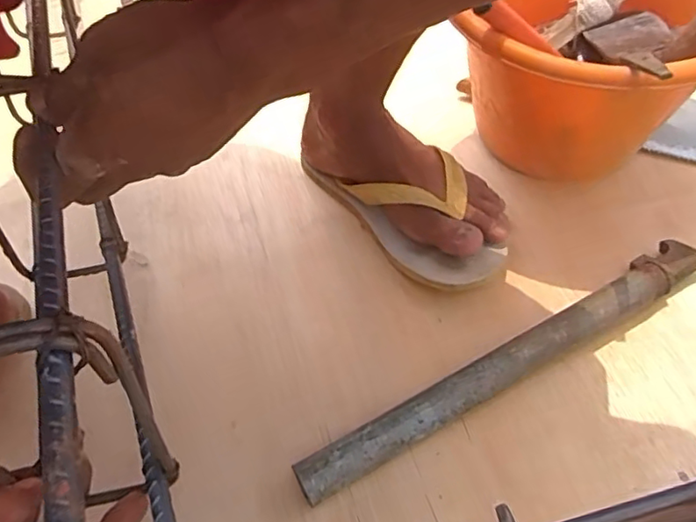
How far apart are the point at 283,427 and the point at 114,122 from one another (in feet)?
0.80

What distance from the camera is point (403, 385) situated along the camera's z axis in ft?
1.37

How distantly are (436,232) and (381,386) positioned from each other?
12.9cm

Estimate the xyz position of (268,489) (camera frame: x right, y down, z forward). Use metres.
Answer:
(-0.051, 0.145, 0.372)

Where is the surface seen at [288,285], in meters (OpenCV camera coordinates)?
(-0.050, 0.020, 0.484)

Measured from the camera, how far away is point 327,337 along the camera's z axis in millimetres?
451

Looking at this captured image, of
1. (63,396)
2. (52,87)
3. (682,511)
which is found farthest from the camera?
(682,511)

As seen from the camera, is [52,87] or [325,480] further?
[325,480]

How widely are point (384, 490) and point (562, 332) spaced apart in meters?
0.16

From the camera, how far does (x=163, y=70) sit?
0.23 m

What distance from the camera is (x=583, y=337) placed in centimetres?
40.6

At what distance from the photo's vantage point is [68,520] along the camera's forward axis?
146mm

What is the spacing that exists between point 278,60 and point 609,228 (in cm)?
37.9

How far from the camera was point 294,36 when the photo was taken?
214mm

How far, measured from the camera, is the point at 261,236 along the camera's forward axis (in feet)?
1.72

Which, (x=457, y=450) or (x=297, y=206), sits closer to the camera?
(x=457, y=450)

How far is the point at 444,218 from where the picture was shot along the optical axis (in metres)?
0.46

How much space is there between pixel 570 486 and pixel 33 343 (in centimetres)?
31.7

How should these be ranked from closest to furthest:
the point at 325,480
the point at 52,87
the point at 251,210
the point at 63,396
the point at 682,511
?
the point at 63,396 → the point at 52,87 → the point at 325,480 → the point at 682,511 → the point at 251,210

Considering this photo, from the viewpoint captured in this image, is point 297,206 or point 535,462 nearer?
point 535,462

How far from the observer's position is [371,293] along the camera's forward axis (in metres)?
0.48

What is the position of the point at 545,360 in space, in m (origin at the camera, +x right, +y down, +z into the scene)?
(0.132, 0.066, 0.397)

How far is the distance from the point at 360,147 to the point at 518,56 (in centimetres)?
14.4
